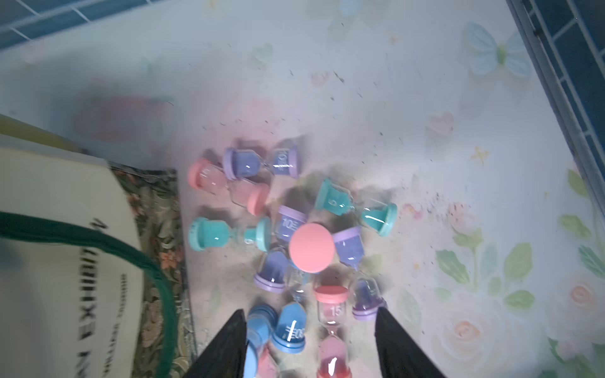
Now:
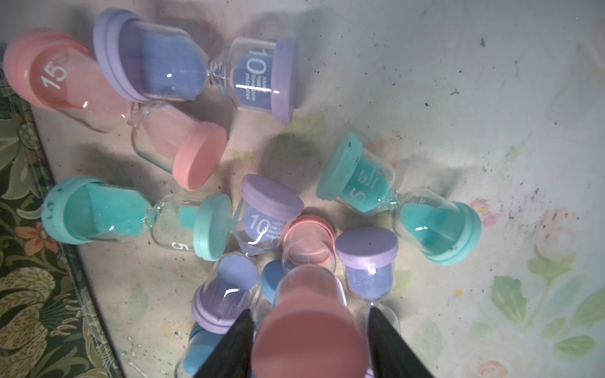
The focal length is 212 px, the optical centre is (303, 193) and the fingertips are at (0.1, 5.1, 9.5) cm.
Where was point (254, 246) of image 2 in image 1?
[286, 236]
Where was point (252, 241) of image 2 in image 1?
[284, 233]
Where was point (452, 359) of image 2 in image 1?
[432, 323]
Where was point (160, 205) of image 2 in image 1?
[235, 230]
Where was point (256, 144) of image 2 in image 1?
[282, 193]
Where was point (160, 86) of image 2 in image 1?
[241, 172]
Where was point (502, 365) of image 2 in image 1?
[472, 325]
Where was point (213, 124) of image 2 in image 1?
[263, 183]
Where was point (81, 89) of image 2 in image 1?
[212, 178]
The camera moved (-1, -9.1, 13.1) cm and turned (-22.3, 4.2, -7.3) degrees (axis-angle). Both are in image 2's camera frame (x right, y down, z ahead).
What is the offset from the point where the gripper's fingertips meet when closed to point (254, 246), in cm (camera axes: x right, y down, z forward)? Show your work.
Same point in image 1: (286, 236)
Lens distortion: small
Without the rotation = (286, 236) rotated by (22.3, -4.2, 7.3) degrees = (270, 149)
Parallax in y = 149 - 246 = -97 px
Pixels from centre = 149 - 193 = -44 px
Depth = (focal length * move down - pixels from centre * move ahead) / parallax = (212 * (-9.1) - (-44) * 13.1) / (-97) = (-1929.2 - (-576.4)) / (-97) = -1352.8 / (-97) = 13.9 cm
Right of the camera ≈ -3.2 cm
Down from the camera ≈ 3.2 cm
From the fingertips = (right, down, depth) - fingertips = (-3.2, 3.2, 13.9) - (0.1, 5.1, 9.5) = (-3.3, -1.9, 4.4) cm
If I closed now, would that point be between the fingertips? no
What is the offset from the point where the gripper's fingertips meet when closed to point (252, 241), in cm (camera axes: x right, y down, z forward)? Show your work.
Same point in image 1: (284, 233)
Lens distortion: small
Without the rotation = (284, 233) rotated by (22.3, -4.2, 7.3) degrees = (268, 146)
Parallax in y = 146 - 241 = -95 px
Pixels from centre = 146 - 193 = -47 px
Depth = (focal length * move down - pixels from centre * move ahead) / parallax = (212 * (-9.1) - (-47) * 13.1) / (-95) = (-1929.2 - (-615.7)) / (-95) = -1313.5 / (-95) = 13.8 cm
Right of the camera ≈ -3.3 cm
Down from the camera ≈ 2.9 cm
From the fingertips = (right, down, depth) - fingertips = (-3.3, 2.9, 13.8) - (0.1, 5.1, 9.5) = (-3.4, -2.2, 4.3) cm
If I closed now, would that point be between the fingertips? no
